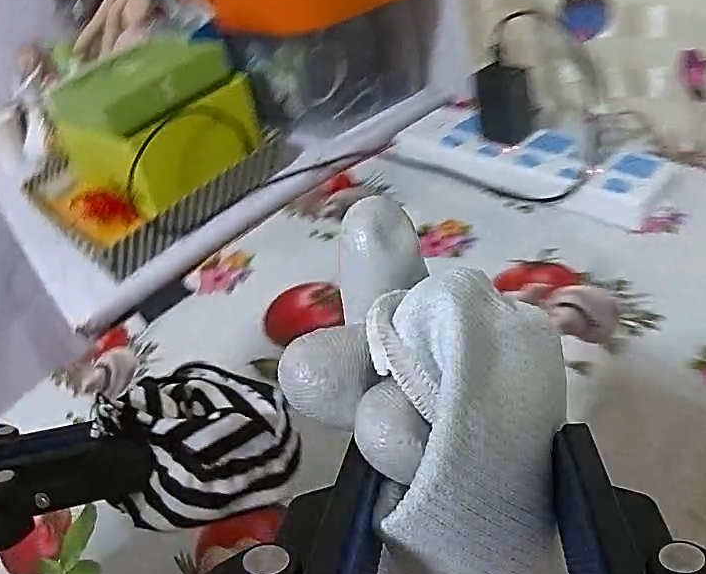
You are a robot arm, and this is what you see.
quick check: the point at x=464, y=281 or the point at x=677, y=66 closer to cam? Use a full sentence.
=> Of the point at x=464, y=281 and the point at x=677, y=66, the one in front from the camera's view is the point at x=464, y=281.
Guess how far the point at x=448, y=454 is from the lens. Measure in cm. Use a full sentence.
=> In camera coordinates, the point at x=448, y=454 has a depth of 9.4 centimetres.
Can you measure the point at x=187, y=4 to the point at x=464, y=281 in cm? Use a full sentence.
=> The distance from the point at x=187, y=4 to the point at x=464, y=281 is 68.6 centimetres.
The point at x=523, y=47 — depth in cm? Use a full sentence.
=> The point at x=523, y=47 appears at a camera distance of 55.8 centimetres.
What depth would a depth sensor at the camera report for the point at x=187, y=4 in cm? Use a full sentence.
=> Seen from the camera, the point at x=187, y=4 lies at a depth of 66.5 centimetres.
please estimate depth for the point at x=110, y=320
Measure in cm. Use a full sentence.
=> Seen from the camera, the point at x=110, y=320 lies at a depth of 52.0 centimetres.
Work out how far the point at x=562, y=484 is from the camera's viewpoint. Measure in cm. Use a full sentence.
=> The distance between the lens and the point at x=562, y=484 is 10.0 centimetres.
Tell me the distance between the point at x=677, y=66 and the point at x=448, y=454. Measure in cm. Use a full sentence.
=> As the crow flies, the point at x=677, y=66 to the point at x=448, y=454 is 50.7 centimetres.
